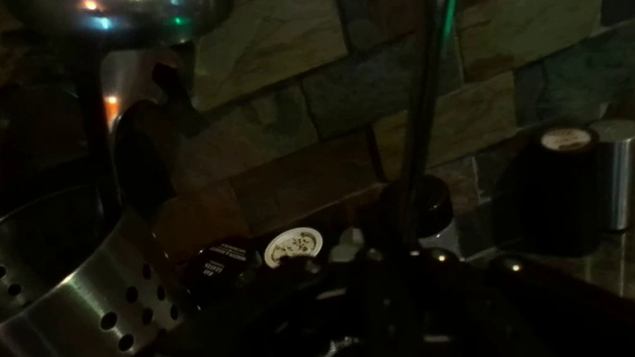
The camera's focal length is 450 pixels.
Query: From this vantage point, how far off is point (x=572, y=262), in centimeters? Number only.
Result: 33.8
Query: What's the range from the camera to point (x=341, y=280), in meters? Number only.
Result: 0.123
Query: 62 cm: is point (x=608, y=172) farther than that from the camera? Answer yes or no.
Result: no
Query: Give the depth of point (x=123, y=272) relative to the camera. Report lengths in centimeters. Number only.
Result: 20.3
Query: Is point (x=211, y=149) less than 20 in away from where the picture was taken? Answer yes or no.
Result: yes
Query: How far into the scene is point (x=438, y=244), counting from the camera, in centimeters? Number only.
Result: 28.3
